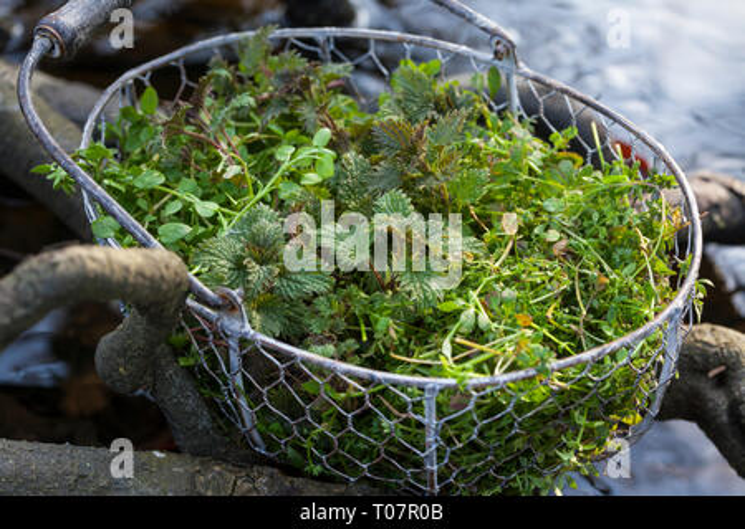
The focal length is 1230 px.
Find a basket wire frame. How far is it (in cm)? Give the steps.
Position in the image: (394, 400)
Edge pixels: (86, 123), (633, 440)
Span in the image = √((633 − 86)² + (440 − 123)²) = 632 px
Physical span ≈ 31.8 cm
Distance = focal length × physical span / span in the image = 1230 × 31.8 / 632 = 61.9 cm
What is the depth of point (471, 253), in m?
0.640
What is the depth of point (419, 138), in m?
0.639
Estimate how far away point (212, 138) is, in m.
0.694
